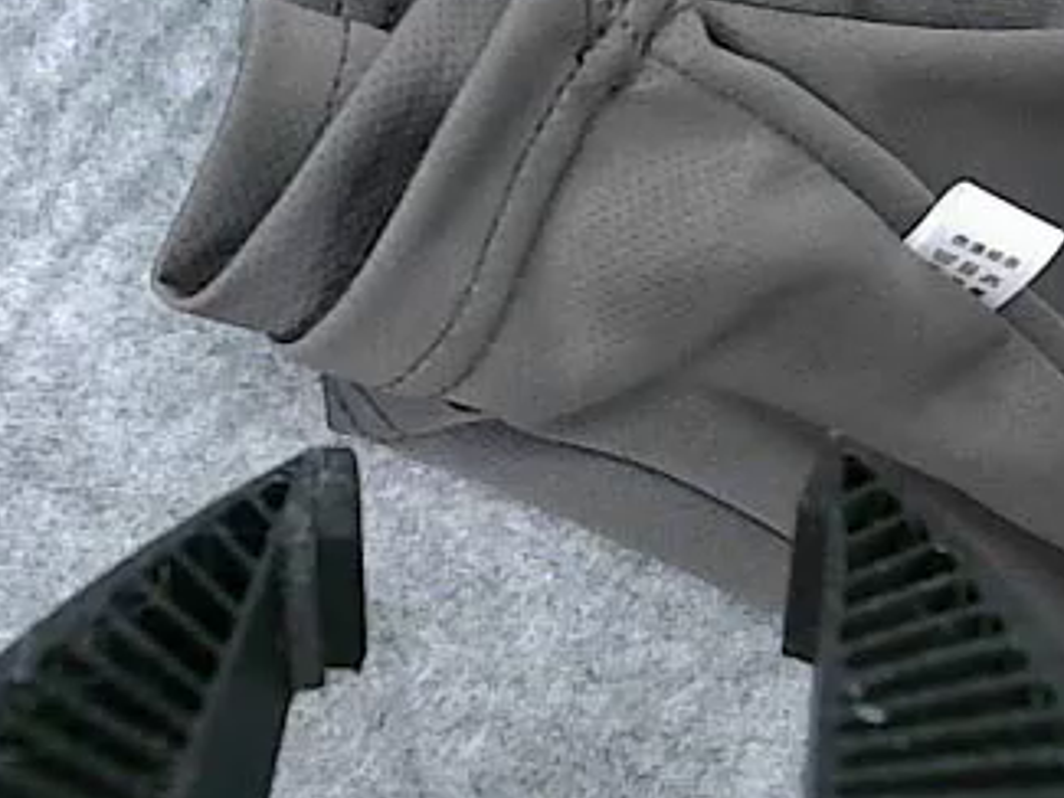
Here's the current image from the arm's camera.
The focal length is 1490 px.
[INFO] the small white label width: 1.1 cm.
